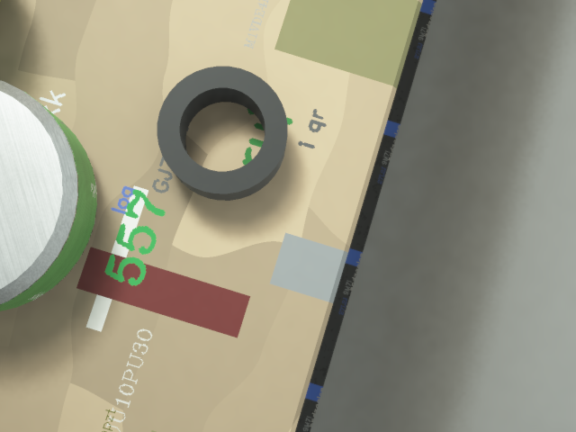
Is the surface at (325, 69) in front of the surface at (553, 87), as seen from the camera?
yes
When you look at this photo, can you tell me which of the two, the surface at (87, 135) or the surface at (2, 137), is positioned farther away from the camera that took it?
the surface at (87, 135)
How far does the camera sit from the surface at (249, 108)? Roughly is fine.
approximately 10 inches
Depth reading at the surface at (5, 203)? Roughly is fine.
approximately 9 inches
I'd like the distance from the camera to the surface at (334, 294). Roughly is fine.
approximately 10 inches
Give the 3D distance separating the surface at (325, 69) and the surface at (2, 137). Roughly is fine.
approximately 5 inches
